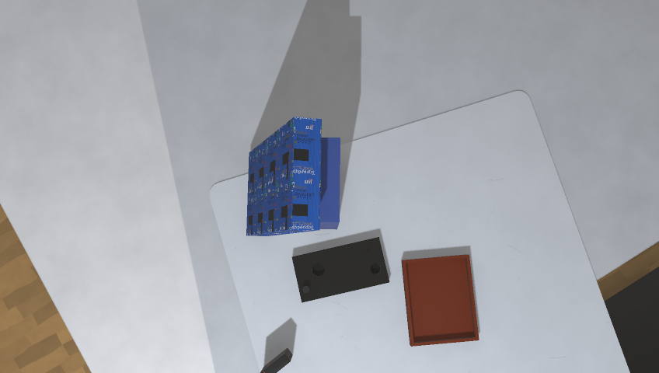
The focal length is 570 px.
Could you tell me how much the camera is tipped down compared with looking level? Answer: 83 degrees.
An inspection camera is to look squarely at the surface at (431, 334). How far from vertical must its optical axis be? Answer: 0 degrees.
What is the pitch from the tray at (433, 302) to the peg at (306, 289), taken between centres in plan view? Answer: 7 in.
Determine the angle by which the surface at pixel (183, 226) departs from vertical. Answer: 90 degrees.
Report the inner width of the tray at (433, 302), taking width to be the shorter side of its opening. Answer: 3 in.
